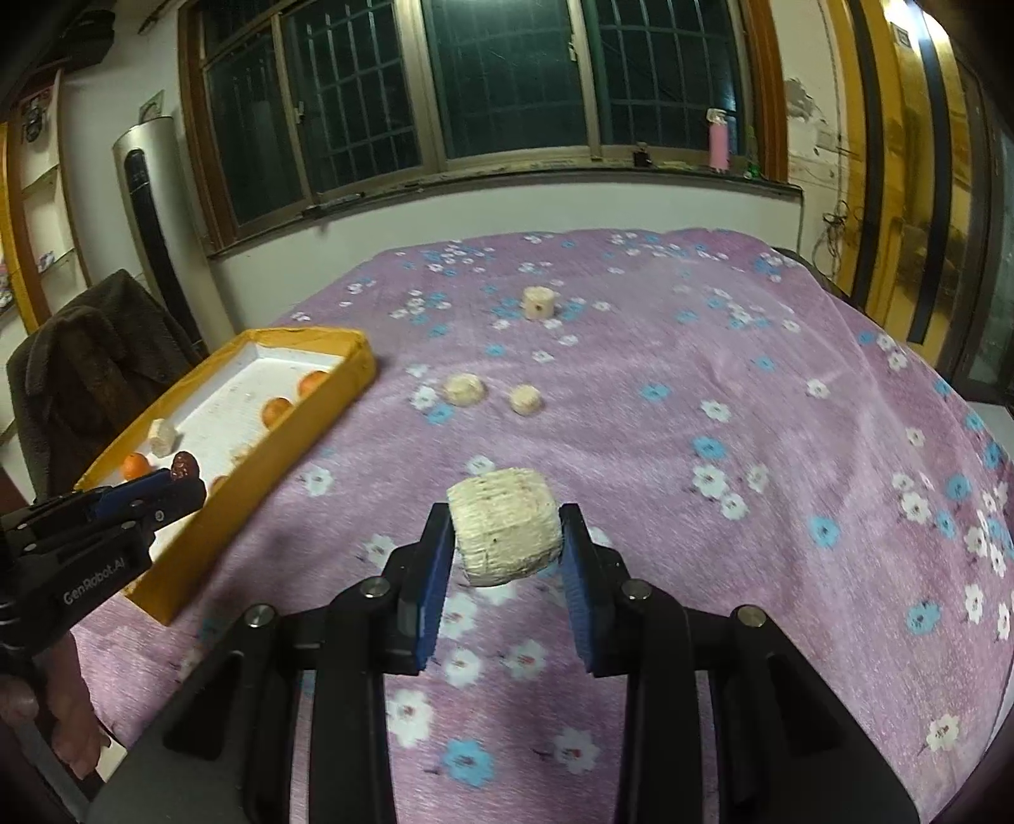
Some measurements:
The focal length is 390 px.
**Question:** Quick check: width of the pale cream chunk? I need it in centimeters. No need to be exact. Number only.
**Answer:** 3

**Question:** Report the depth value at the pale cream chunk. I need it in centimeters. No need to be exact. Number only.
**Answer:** 10

